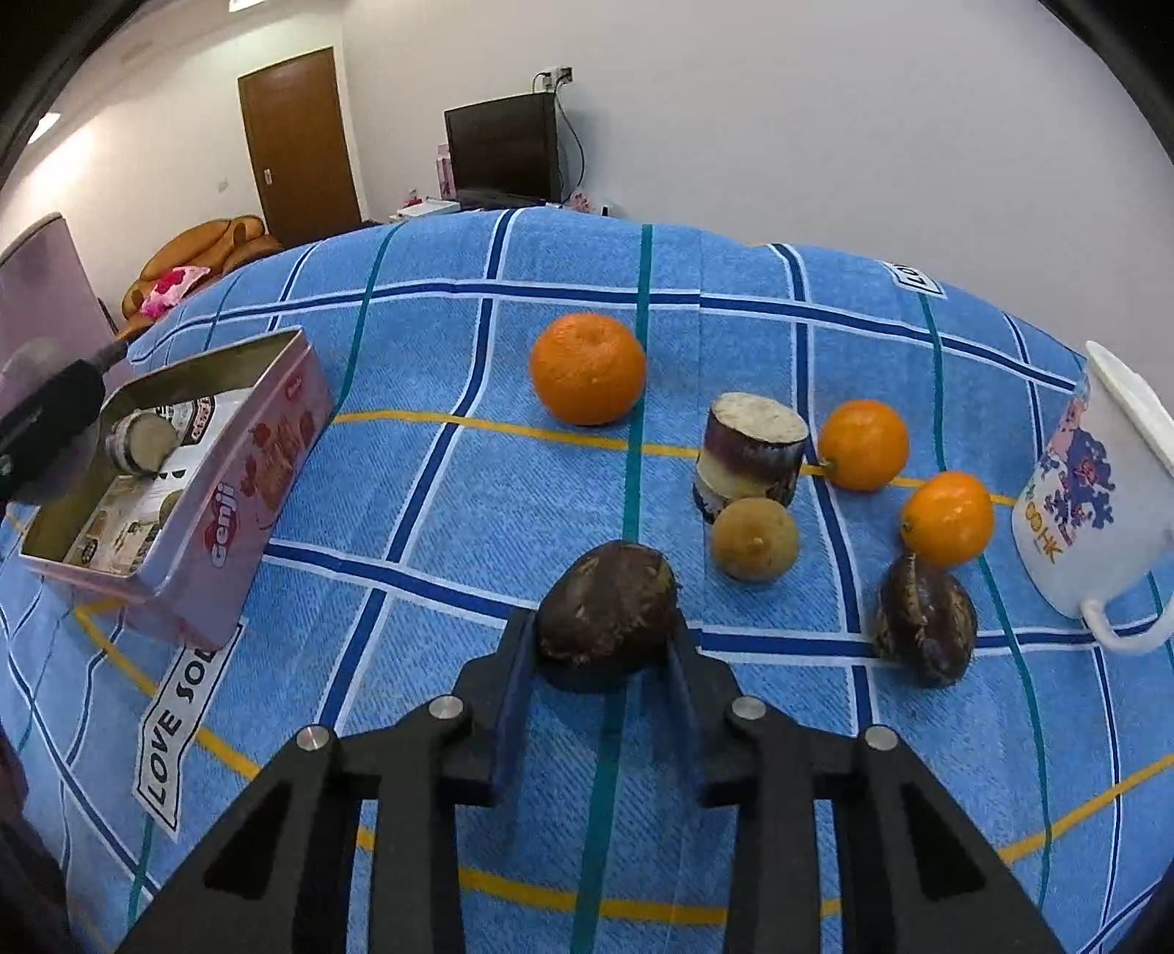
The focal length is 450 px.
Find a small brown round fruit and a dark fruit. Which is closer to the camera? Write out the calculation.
Small brown round fruit: pixel (756, 534), depth ≈ 12.3 cm
Dark fruit: pixel (927, 624), depth ≈ 9.8 cm
Comparison: 9.8 < 12.3
Closer: dark fruit
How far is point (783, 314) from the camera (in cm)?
18.3
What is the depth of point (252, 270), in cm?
24.0
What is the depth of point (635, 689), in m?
0.12
